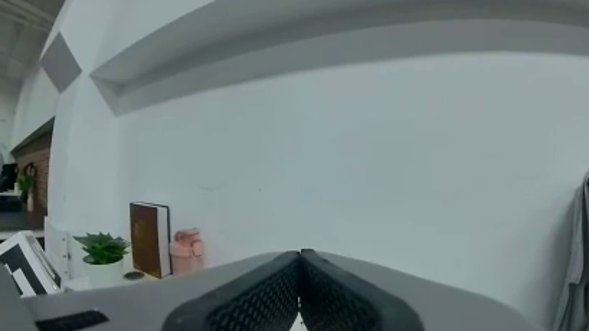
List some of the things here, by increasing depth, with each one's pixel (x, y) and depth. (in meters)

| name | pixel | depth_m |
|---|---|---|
| pink jar | [186, 246] | 0.449 |
| brown book | [149, 223] | 0.555 |

